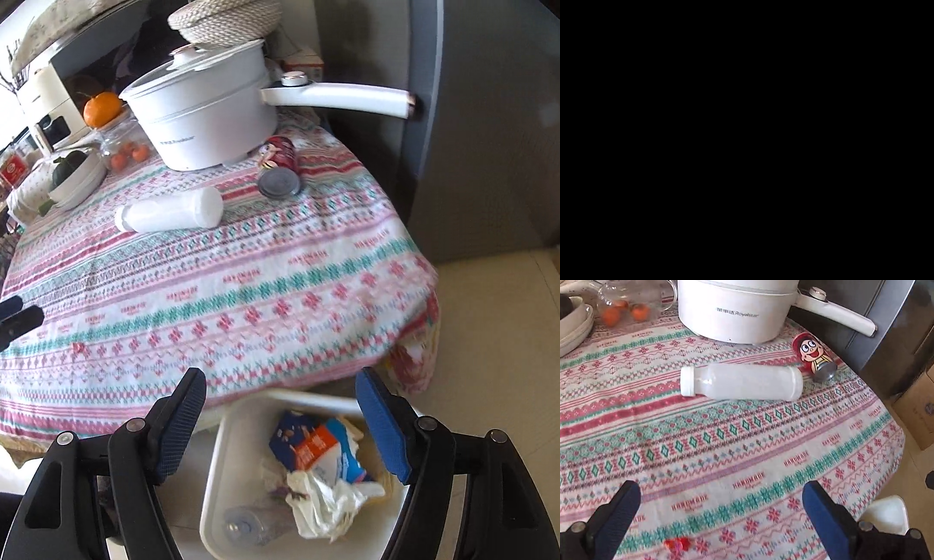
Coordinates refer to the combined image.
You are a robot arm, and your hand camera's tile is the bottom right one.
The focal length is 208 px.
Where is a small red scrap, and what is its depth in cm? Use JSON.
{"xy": [677, 544], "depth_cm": 17.9}
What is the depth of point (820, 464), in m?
0.249
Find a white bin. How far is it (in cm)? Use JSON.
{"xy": [888, 511], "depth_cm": 30.7}
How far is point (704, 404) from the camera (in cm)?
27.7
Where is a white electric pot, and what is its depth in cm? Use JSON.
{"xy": [736, 302], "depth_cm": 26.7}
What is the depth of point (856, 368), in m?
0.438
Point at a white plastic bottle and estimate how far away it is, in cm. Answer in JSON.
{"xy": [741, 382], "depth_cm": 25.8}
